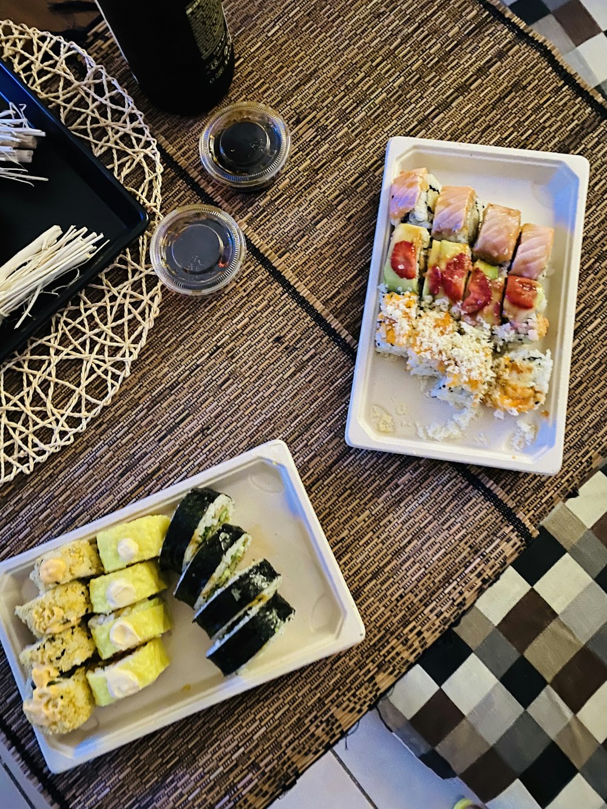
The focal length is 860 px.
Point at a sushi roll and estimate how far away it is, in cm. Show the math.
Location: (193, 526)
Opposite edges: (161, 568), (218, 492)
Apparent span = sqrt((218 - 161)^2 + (568 - 492)^2) = 95 px
Physical span: about 6.0 cm
Depth = focal length * physical span / apparent span = 860 * 6.0 / 95 = 54.3 cm
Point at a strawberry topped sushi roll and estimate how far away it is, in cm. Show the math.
Location: (446, 275)
Opposite edges: (439, 308), (453, 242)
Apparent span = sqrt((453 - 439)^2 + (308 - 242)^2) = 67 px
Physical span: about 4.5 cm
Depth = focal length * physical span / apparent span = 860 * 4.5 / 67 = 57.8 cm
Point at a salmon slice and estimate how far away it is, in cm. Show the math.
Location: (498, 233)
Opposite edges: (490, 263), (505, 208)
Apparent span = sqrt((505 - 490)^2 + (263 - 208)^2) = 57 px
Physical span: about 3.8 cm
Depth = focal length * physical span / apparent span = 860 * 3.8 / 57 = 57.3 cm
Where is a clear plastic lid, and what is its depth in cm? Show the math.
Location: (198, 249)
Opposite edges: (150, 260), (244, 238)
Apparent span = sqrt((244 - 150)^2 + (260 - 238)^2) = 97 px
Physical span: about 6.6 cm
Depth = focal length * physical span / apparent span = 860 * 6.6 / 97 = 58.5 cm
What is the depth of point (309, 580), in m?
0.563
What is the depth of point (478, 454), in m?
0.565
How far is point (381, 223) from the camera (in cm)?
58.7
